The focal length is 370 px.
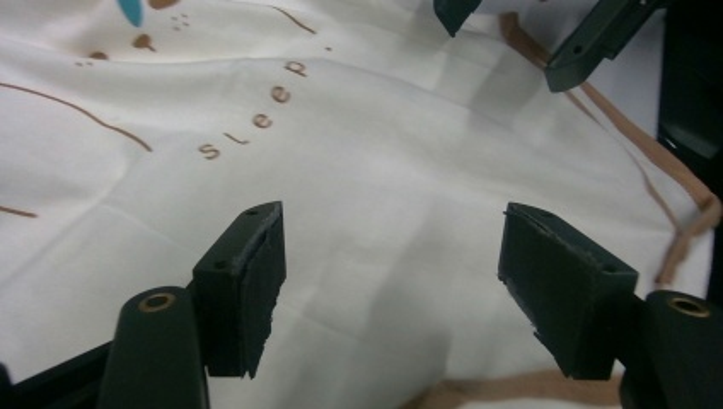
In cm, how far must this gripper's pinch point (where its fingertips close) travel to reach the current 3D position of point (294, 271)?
4.5

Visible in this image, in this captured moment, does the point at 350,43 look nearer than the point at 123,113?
No

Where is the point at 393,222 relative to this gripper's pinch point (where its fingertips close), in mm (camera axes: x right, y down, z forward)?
(3, 0, 39)

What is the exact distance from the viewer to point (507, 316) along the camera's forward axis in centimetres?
13.9

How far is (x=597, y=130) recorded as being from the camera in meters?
0.200

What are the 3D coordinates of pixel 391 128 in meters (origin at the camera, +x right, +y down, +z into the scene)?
(0.014, -0.036, 0.177)

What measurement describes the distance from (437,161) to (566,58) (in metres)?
0.064

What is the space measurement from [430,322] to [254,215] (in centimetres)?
7.9

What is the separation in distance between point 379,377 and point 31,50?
207 mm

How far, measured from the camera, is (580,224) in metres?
0.166

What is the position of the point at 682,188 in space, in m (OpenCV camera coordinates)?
(0.161, -0.008, 0.184)

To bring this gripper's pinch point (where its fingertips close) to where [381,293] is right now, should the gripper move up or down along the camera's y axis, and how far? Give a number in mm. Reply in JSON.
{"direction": "down", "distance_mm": 26}

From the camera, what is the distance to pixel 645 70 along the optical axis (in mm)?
237

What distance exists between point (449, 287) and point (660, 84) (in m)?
0.210

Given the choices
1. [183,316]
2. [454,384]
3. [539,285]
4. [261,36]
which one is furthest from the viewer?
[261,36]

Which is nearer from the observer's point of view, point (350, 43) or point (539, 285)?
point (539, 285)

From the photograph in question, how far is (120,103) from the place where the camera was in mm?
161

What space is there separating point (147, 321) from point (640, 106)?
0.871 ft

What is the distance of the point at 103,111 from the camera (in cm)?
15.7

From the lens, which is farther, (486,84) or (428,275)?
(486,84)

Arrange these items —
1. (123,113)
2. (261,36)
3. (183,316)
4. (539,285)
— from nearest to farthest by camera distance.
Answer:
1. (183,316)
2. (539,285)
3. (123,113)
4. (261,36)

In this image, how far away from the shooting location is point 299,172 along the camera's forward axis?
157 mm

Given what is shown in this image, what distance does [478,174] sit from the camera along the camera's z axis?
0.172 m

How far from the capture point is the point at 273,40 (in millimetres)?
195

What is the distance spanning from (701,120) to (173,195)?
731 millimetres

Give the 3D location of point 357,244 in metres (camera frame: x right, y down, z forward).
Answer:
(-0.002, 0.016, 0.145)

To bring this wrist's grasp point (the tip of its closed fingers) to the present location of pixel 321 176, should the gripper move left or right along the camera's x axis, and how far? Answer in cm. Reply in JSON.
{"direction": "left", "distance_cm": 2.7}
